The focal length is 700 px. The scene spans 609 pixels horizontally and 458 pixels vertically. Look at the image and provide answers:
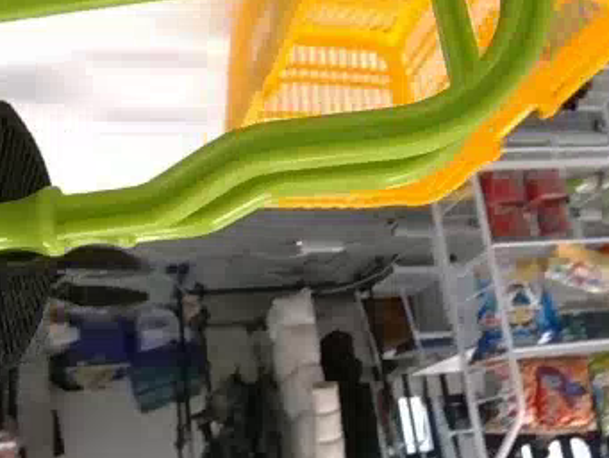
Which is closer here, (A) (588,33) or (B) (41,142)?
(A) (588,33)

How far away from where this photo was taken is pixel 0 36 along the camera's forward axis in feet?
2.385

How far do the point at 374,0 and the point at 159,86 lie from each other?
0.282 m

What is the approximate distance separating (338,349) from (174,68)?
3.172 meters

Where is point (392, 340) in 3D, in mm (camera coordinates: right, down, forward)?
(530, 680, 4269)

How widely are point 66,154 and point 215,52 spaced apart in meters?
0.312

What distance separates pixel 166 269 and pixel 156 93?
9.682 ft

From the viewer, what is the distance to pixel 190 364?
422.7 cm

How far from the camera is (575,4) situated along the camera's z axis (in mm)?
547

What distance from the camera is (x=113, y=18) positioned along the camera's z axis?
724 millimetres

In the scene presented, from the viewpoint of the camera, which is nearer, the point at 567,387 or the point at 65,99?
the point at 65,99

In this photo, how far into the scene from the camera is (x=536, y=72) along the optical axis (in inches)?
22.80

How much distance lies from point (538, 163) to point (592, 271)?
0.340 m

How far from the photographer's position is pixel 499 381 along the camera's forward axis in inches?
73.49

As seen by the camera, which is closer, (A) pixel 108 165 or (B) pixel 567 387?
(A) pixel 108 165

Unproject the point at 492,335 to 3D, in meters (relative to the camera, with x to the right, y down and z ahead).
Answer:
(0.502, 0.286, 1.887)

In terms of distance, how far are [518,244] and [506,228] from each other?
0.563ft

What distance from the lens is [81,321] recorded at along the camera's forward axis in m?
4.401

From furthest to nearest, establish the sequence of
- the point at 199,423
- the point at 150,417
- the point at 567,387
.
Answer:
1. the point at 150,417
2. the point at 199,423
3. the point at 567,387

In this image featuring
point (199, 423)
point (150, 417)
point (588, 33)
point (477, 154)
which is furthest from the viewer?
point (150, 417)

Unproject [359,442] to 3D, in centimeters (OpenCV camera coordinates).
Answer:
(28.4, 110.3, 360.8)

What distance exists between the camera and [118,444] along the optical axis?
495.6 centimetres

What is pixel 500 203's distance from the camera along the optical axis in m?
2.014
